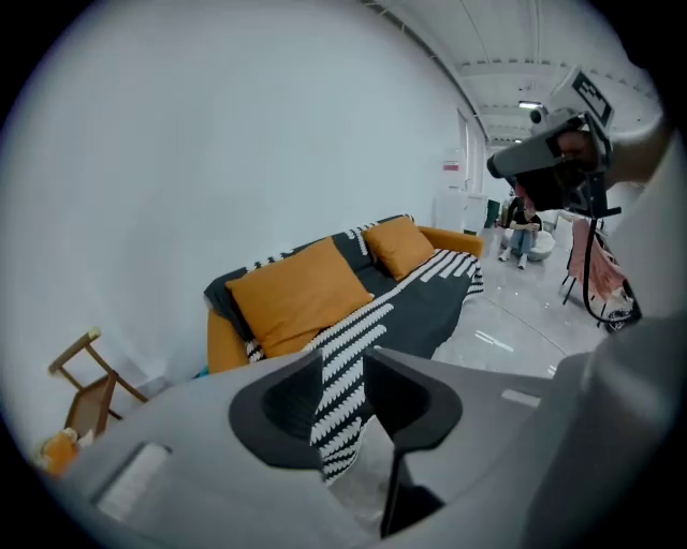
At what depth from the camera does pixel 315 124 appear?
66.4 centimetres

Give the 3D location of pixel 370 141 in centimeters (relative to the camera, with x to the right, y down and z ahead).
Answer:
(17.6, -88.6, 90.7)

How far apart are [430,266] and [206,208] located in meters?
1.25

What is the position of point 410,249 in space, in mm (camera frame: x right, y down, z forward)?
(446, -152, 1041)

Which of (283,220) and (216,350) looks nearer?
(216,350)

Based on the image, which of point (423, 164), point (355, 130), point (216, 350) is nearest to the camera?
point (216, 350)

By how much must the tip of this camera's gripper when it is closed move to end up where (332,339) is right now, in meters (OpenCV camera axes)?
(-0.057, 0.211, 0.487)

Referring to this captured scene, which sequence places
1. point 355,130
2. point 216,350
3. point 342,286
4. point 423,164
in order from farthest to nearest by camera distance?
1. point 423,164
2. point 355,130
3. point 342,286
4. point 216,350

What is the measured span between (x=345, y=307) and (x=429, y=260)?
76.6cm

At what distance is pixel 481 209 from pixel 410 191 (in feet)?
5.37

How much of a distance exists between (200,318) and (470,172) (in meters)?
4.97

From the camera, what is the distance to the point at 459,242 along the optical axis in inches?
42.52

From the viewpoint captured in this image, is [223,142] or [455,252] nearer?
[223,142]

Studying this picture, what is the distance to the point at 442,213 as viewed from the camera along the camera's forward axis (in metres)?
1.68

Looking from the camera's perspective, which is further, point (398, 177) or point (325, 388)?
point (398, 177)

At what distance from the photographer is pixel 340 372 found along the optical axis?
47.6 centimetres

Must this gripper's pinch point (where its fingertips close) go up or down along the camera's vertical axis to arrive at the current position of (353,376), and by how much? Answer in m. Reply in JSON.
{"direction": "down", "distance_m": 0.282}

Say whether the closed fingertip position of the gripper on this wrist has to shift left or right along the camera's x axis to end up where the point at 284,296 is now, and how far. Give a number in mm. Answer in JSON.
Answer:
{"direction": "left", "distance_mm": 233}

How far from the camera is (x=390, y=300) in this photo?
763mm

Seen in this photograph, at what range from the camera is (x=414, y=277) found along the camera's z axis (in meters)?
0.92

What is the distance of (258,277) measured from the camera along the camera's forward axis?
59.3 cm

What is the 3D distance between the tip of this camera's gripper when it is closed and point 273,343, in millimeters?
531

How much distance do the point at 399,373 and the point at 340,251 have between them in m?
0.89

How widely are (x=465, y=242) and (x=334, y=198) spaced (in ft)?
3.32

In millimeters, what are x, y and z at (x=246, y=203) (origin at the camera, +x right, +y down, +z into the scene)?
(-428, -299, 607)

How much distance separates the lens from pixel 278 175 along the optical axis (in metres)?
0.66

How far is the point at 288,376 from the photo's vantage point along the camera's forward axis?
6.8cm
